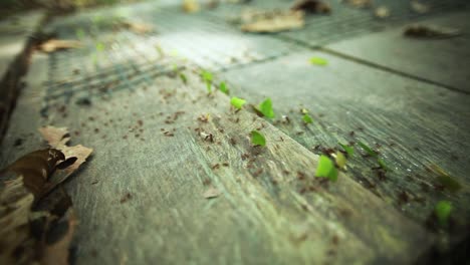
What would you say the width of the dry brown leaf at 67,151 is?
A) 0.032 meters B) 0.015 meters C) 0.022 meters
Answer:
A
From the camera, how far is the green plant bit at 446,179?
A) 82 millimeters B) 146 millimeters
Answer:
B
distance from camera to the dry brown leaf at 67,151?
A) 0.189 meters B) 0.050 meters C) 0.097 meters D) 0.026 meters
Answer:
A
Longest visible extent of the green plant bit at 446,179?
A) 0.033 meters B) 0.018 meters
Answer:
B
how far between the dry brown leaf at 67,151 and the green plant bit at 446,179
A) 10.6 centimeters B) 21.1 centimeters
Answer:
B
